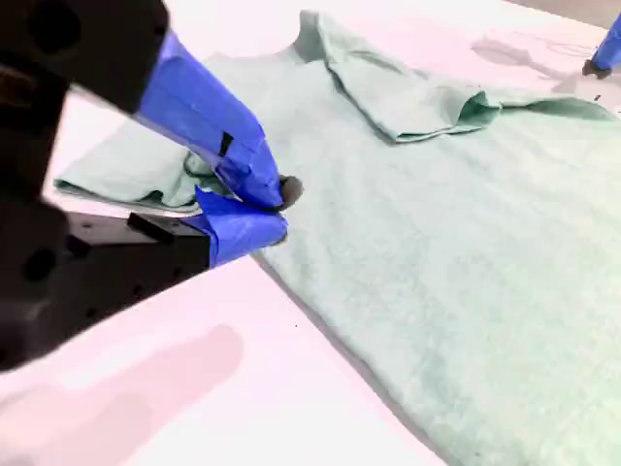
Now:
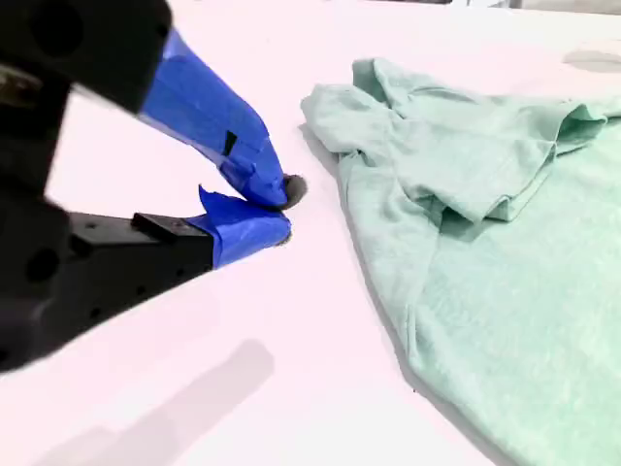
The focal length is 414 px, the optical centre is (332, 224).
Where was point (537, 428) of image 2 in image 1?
[391, 339]
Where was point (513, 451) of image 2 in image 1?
[371, 355]
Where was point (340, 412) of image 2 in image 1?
[234, 329]
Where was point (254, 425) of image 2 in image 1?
[154, 340]
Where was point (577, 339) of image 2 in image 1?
[435, 274]
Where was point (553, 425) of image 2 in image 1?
[404, 336]
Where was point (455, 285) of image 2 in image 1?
[348, 229]
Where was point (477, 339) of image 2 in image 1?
[359, 273]
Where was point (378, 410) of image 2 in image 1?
[269, 327]
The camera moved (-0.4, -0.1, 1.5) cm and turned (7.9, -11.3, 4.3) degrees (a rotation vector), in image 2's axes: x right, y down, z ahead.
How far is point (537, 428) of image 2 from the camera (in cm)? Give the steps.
Match in image 1: (391, 339)
Lens distortion: too large to triangulate
Depth ≈ 12.1 cm
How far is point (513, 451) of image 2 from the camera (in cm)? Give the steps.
Match in image 1: (371, 355)
Lens distortion: too large to triangulate
Depth ≈ 11.7 cm
